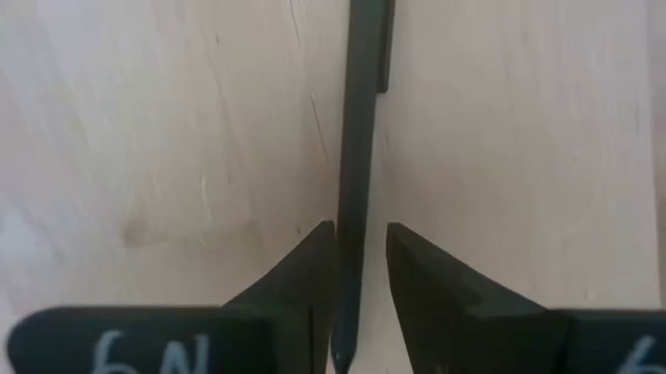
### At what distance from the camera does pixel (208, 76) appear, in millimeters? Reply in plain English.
The distance from the camera to pixel (208, 76) is 109 mm.

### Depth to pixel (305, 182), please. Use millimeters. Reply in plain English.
From the viewpoint of this photo, pixel (305, 182) is 116 mm away.

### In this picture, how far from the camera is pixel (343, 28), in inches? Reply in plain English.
Pixel (343, 28) sits 4.3 in from the camera.

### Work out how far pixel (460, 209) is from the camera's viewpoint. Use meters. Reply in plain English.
The distance between the lens and pixel (460, 209) is 0.120 m.

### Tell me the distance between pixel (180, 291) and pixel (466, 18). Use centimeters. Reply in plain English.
Pixel (466, 18) lies at a distance from pixel (180, 291) of about 13.6 cm.

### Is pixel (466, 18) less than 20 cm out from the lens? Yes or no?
yes

